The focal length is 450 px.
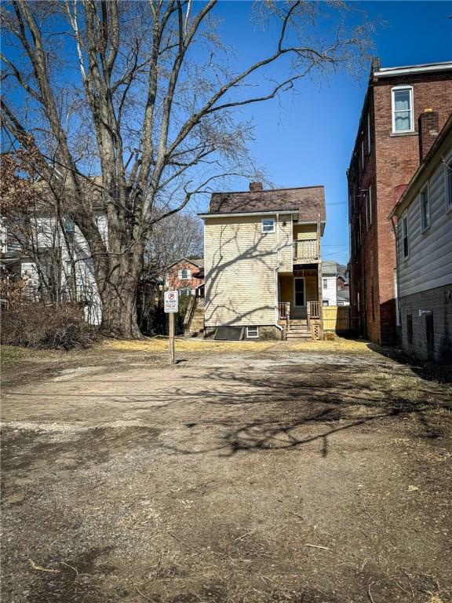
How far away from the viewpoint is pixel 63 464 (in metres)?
3.84

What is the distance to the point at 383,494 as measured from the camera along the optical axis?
3.08 metres

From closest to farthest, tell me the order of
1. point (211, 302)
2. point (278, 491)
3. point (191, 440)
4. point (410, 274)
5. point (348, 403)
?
point (278, 491) → point (191, 440) → point (348, 403) → point (410, 274) → point (211, 302)

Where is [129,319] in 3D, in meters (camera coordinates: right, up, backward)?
(-4.24, -0.78, -19.88)

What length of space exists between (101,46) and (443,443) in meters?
20.8

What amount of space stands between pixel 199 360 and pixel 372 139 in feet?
39.4

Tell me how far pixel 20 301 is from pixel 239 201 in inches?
593

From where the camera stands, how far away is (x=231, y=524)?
272cm

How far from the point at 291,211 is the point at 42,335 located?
15.3 m

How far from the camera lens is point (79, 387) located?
797 cm

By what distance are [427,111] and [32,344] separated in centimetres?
1559

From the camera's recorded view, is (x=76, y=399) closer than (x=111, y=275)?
Yes

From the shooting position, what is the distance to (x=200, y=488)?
3.25 m

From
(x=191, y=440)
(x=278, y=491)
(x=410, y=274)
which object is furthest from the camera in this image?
(x=410, y=274)

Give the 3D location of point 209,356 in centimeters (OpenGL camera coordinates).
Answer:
(-49, -169, -1377)

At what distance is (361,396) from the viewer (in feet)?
21.3

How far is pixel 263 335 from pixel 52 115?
14.4 m

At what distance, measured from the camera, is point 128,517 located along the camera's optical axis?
2834 mm

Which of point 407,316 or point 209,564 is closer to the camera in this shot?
point 209,564

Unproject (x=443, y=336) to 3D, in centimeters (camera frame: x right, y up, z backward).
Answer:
(452, -73, -937)

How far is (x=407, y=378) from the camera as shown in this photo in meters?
8.19

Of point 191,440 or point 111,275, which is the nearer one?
point 191,440

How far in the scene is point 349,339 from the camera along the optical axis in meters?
22.5
